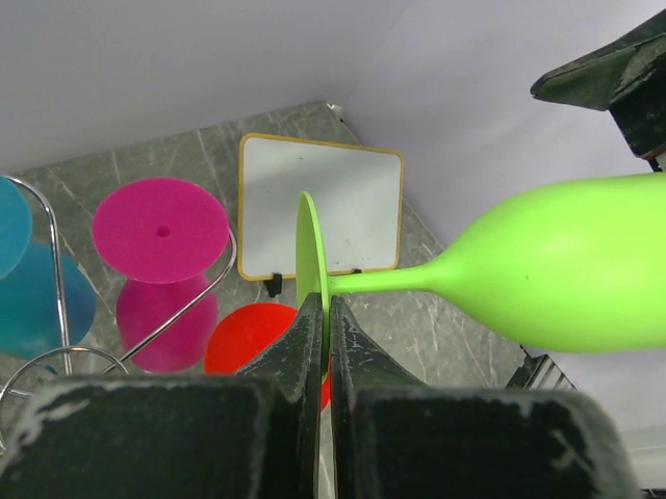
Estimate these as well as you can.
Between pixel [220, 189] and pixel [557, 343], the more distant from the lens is pixel [220, 189].
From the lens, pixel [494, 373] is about 762 mm away.
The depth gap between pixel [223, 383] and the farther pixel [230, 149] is 694 mm.
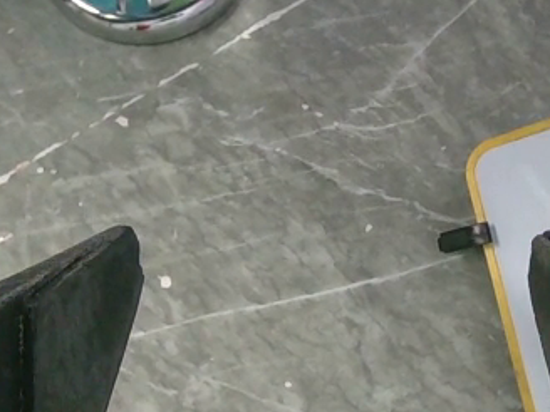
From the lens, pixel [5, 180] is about 446 mm away.
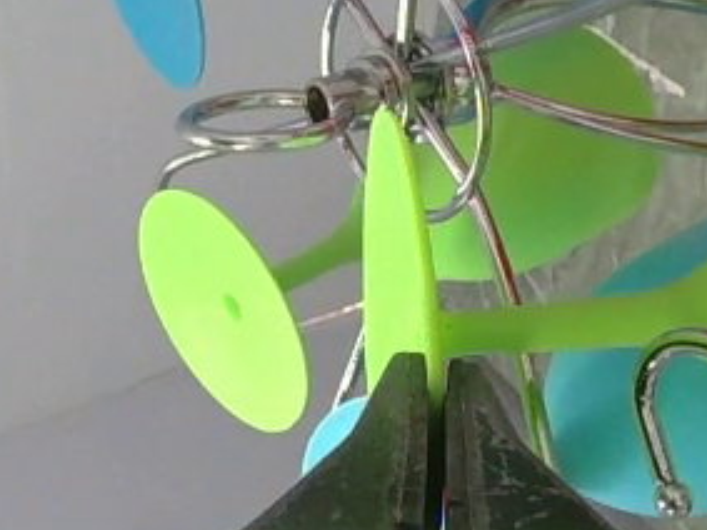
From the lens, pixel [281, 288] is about 264 mm away.
